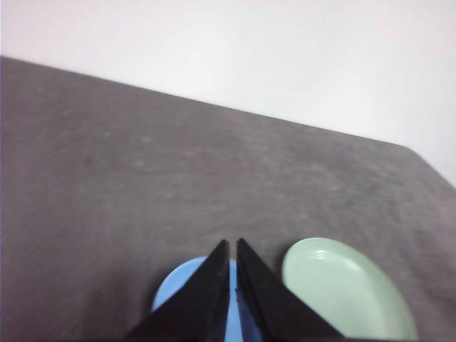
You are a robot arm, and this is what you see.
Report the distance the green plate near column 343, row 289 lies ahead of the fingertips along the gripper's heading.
28.3 cm
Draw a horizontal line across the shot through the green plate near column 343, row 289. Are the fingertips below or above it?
Above
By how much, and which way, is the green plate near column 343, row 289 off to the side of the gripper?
Right 16.1 cm
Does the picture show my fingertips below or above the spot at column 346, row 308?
Above
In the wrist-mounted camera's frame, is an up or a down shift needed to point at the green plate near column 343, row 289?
Down
